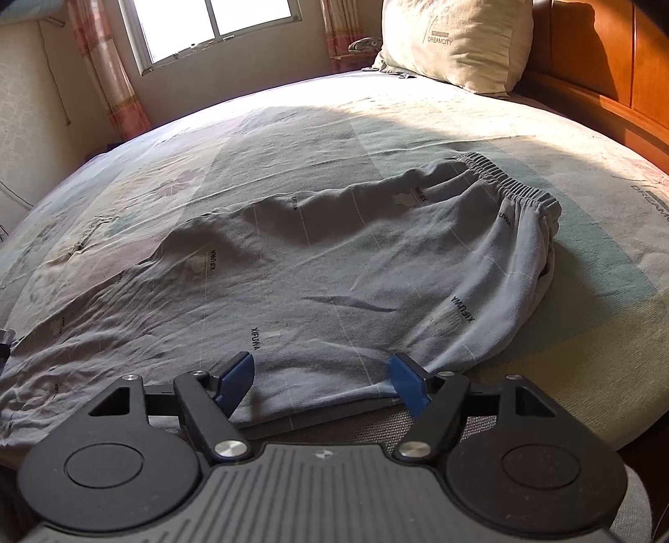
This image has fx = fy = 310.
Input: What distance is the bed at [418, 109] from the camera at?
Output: Approx. 49.8 centimetres
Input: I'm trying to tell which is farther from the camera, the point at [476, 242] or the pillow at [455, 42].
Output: The pillow at [455, 42]
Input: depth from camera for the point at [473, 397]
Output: Approx. 8.2 centimetres
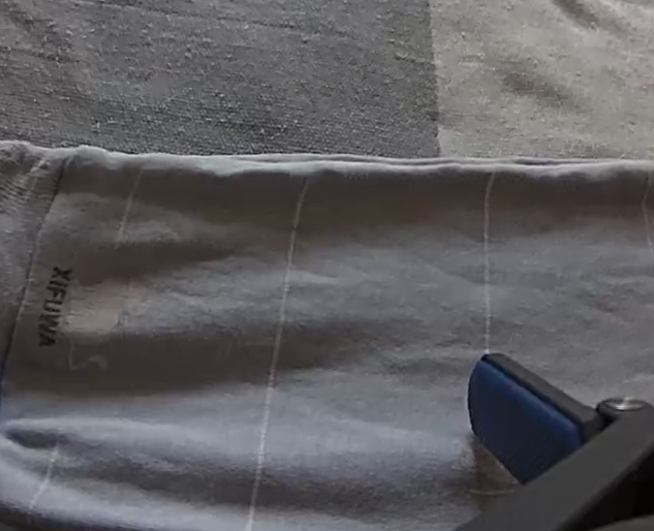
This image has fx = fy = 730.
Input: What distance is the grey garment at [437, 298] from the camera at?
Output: Approx. 17.9 centimetres
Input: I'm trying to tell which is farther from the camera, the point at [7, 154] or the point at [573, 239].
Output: The point at [573, 239]
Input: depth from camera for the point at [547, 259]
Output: Approx. 19.2 centimetres
